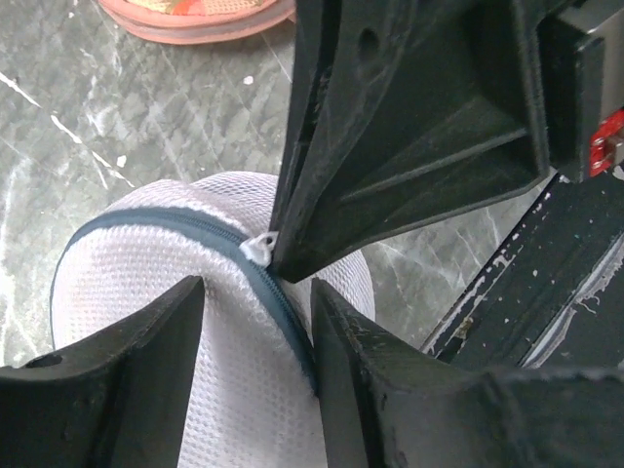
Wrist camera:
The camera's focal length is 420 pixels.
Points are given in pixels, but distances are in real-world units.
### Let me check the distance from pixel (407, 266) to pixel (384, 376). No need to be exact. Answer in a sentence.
It comes to 254 millimeters.

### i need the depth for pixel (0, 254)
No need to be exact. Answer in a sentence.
The camera is 283 millimeters from pixel (0, 254).

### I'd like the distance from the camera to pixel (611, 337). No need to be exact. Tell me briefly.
Somewhere near 320 millimeters.

